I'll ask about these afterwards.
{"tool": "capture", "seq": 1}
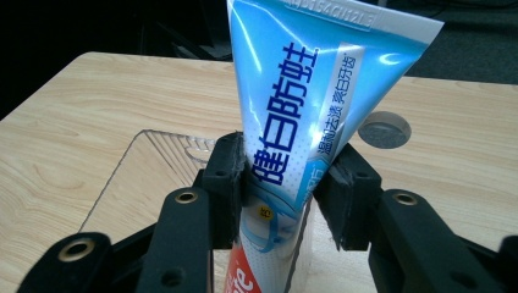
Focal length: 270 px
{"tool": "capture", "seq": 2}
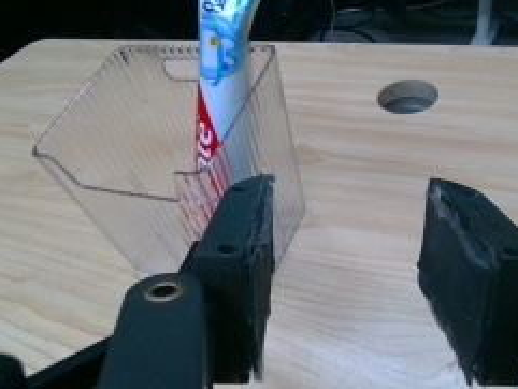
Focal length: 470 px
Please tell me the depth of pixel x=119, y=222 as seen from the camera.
Approx. 27.1 cm.
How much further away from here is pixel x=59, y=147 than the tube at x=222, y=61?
Approx. 5.4 cm.
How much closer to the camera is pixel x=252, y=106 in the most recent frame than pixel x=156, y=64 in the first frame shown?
19.9 cm.
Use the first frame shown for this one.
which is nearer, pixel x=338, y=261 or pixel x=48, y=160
Pixel x=338, y=261.
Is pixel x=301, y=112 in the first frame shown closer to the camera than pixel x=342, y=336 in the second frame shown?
Yes.
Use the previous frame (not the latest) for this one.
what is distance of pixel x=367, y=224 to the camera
Approx. 7.5 cm.
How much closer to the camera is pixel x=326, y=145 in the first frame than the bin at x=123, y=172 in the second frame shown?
23.6 cm.
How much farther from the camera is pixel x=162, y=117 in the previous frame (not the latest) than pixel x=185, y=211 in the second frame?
11.3 cm.
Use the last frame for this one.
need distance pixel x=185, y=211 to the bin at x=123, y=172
Approx. 9.3 cm.
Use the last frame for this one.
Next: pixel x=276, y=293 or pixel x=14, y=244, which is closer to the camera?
Pixel x=276, y=293.
